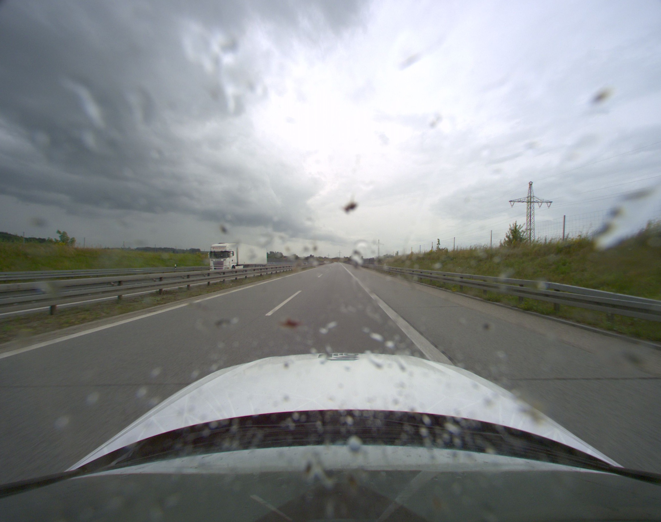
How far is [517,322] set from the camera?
6004 millimetres

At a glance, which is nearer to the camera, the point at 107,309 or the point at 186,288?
the point at 107,309

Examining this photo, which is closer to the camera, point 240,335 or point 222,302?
point 240,335

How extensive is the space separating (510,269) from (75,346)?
15.0 m

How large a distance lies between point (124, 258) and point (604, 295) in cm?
3927

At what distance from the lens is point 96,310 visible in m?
7.57

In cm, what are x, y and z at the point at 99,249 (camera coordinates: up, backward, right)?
(112, -2697, -2565)

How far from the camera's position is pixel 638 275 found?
6.79 meters

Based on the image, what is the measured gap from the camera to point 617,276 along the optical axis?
721 cm

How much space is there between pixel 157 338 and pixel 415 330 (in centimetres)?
534

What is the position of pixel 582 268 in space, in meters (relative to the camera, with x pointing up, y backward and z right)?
(-0.30, -8.64, 8.65)

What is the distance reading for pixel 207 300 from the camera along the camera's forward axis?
10.1 m

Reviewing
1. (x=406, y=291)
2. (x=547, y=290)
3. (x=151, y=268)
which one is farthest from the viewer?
(x=151, y=268)

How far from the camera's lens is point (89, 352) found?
4.26 meters

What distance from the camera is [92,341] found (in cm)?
493

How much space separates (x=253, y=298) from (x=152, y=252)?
32790mm

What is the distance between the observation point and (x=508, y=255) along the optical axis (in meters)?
13.8

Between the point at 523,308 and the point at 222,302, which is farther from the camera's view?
the point at 222,302

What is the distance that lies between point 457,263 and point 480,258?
2065mm

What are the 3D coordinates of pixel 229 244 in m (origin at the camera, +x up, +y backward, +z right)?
(2.07, -33.53, -14.26)

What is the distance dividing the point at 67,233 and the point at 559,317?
4810cm

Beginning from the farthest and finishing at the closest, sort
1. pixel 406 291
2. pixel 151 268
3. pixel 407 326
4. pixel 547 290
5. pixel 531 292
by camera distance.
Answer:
pixel 151 268
pixel 406 291
pixel 531 292
pixel 547 290
pixel 407 326

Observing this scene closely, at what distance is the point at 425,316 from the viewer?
663 cm
